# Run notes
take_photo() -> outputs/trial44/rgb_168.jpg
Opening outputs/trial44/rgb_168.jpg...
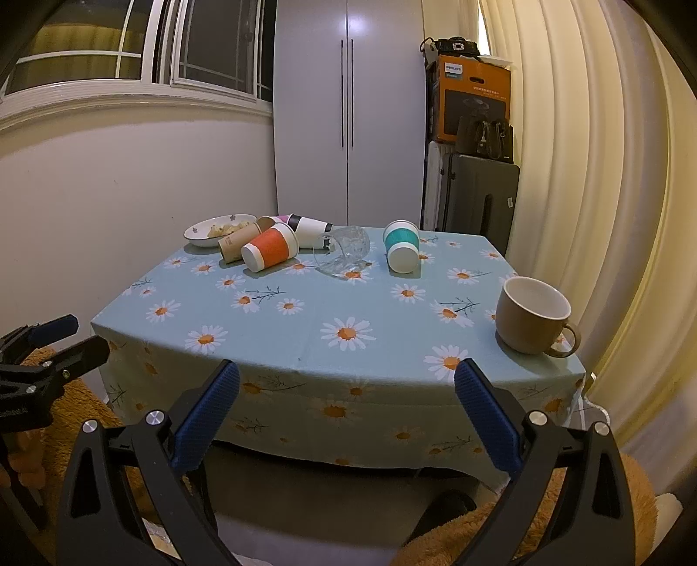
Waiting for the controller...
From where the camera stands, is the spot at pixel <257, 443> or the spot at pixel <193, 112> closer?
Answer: Looks like the spot at pixel <257, 443>.
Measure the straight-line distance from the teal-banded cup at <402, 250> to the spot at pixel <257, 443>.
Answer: 41 cm
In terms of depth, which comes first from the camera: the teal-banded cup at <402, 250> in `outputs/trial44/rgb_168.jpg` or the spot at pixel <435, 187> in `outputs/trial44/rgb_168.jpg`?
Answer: Should be the teal-banded cup at <402, 250> in `outputs/trial44/rgb_168.jpg`.
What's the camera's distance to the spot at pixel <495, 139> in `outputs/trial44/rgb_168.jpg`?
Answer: Its depth is about 100 cm.
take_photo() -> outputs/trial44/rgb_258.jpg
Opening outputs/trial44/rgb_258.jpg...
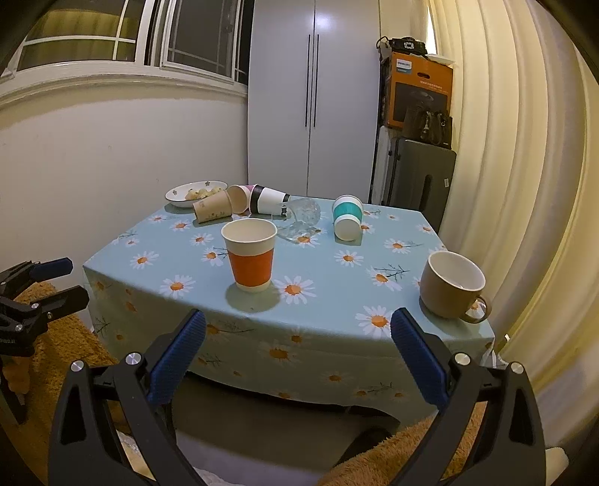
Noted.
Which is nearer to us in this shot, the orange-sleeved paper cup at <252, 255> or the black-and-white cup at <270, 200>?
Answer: Looks like the orange-sleeved paper cup.
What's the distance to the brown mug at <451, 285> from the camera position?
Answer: The camera is 24 cm from the brown mug at <451, 285>.
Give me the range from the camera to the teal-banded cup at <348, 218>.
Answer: Around 45 cm.
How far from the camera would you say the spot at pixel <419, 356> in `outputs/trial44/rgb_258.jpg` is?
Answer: Looks like 8 cm.
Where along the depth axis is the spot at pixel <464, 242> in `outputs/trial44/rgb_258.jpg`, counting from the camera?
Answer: About 104 cm.
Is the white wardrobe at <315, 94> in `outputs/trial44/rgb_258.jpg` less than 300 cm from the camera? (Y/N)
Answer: Y
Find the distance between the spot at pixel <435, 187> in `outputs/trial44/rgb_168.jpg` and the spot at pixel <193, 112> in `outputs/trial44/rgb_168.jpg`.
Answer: I'd say 136 cm.
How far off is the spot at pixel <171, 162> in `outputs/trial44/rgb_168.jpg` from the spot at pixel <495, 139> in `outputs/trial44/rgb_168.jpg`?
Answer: Around 142 cm, point to point.
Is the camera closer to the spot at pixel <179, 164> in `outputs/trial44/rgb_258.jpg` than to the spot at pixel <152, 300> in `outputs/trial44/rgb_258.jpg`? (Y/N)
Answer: N
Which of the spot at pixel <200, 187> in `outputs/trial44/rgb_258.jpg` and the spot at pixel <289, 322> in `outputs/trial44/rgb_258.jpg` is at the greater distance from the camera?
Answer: My answer is the spot at pixel <200, 187> in `outputs/trial44/rgb_258.jpg`.
